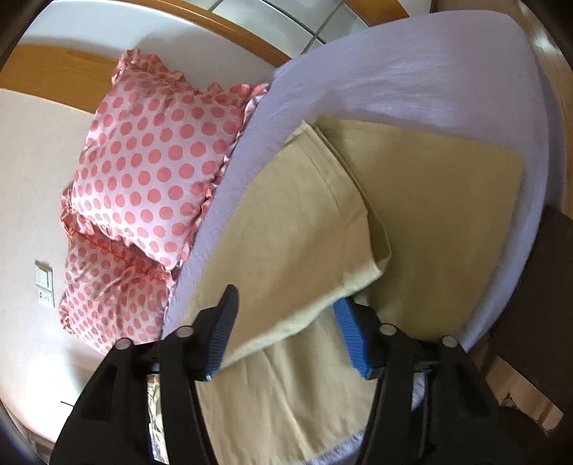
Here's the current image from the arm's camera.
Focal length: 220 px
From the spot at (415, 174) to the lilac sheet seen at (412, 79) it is 87 mm.
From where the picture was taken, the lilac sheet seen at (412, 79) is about 114 mm away.
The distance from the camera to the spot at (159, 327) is 463 mm.
